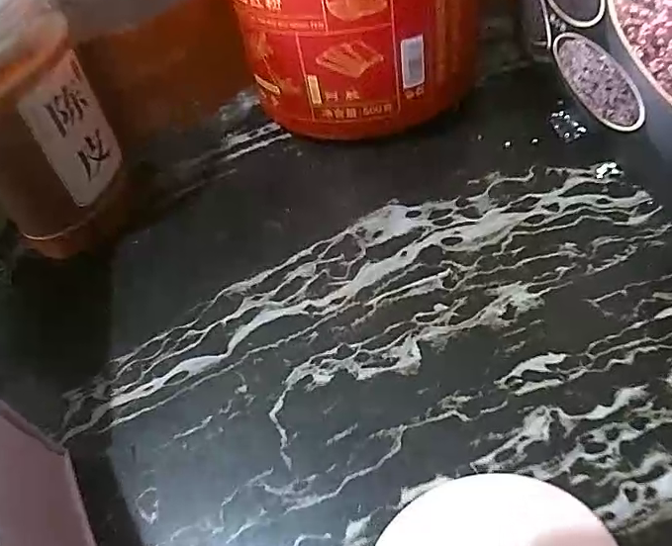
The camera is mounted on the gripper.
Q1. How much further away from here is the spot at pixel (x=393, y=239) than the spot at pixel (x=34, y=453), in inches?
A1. approximately 2.0 inches

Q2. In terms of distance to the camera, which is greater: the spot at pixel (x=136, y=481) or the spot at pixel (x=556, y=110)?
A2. the spot at pixel (x=556, y=110)

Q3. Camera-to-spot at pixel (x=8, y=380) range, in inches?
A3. approximately 9.0 inches

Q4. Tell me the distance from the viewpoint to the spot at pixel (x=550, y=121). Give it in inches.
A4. approximately 10.0 inches

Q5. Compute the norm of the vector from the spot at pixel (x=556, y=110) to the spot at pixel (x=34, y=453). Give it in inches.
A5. approximately 9.8 inches

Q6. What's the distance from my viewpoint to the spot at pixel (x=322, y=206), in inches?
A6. approximately 9.6 inches

